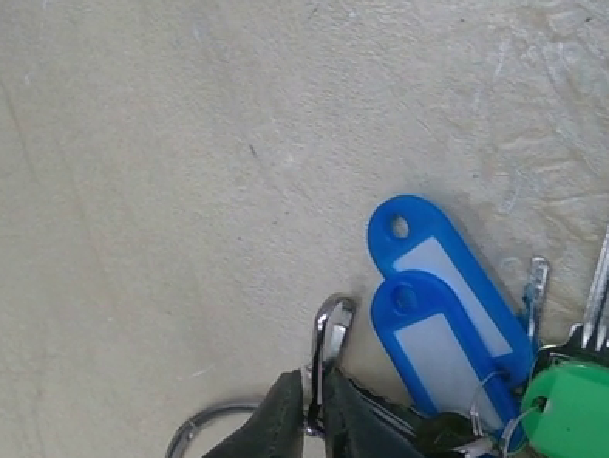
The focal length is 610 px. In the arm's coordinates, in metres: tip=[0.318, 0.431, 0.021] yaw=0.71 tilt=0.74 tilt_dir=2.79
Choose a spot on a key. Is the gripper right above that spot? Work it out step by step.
Key: pixel (603, 339)
Going straight down, the gripper lands at: (313, 373)
Error right in the image ~ 0.065 m
Error up in the image ~ 0.017 m
Image right, in the arm's axes = (cos(yaw), sin(yaw)) = (cos(0.71), sin(0.71)) = (0.758, 0.652)
Image up, in the arm's axes = (-sin(yaw), cos(yaw)) = (-0.652, 0.758)
Move = error right * image right + error up * image up = 0.065 * (0.758, 0.652) + 0.017 * (-0.652, 0.758) = (0.038, 0.055) m
Target = tip + move = (0.318, 0.431) + (0.038, 0.055) = (0.356, 0.486) m
Distance to move = sqrt(0.038**2 + 0.055**2) = 0.067 m
Lined up (within 0.02 m)? 0.067 >= 0.02, so no
